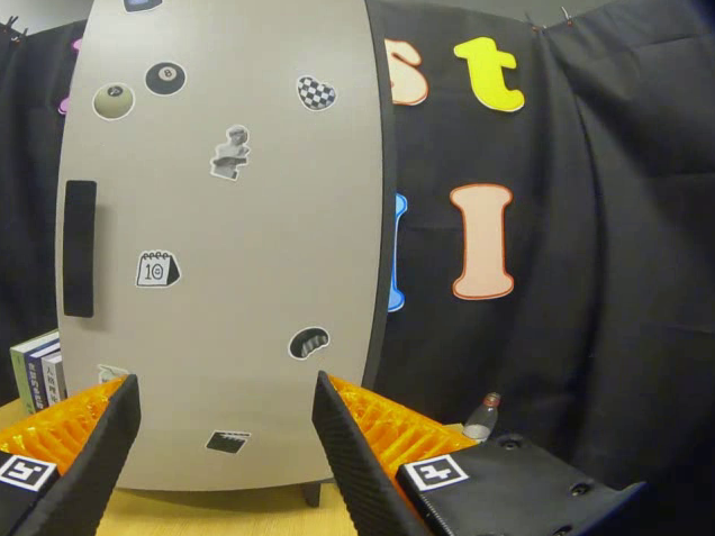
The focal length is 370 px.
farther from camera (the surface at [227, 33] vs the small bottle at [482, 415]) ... The small bottle at [482, 415].
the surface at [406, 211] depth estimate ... 83 cm.
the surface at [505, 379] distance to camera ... 89 cm.
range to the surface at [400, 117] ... 82 cm.
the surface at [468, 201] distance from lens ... 85 cm.
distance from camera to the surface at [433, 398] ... 88 cm.
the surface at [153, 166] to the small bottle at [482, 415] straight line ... 67 cm.
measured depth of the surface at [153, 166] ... 25 cm.
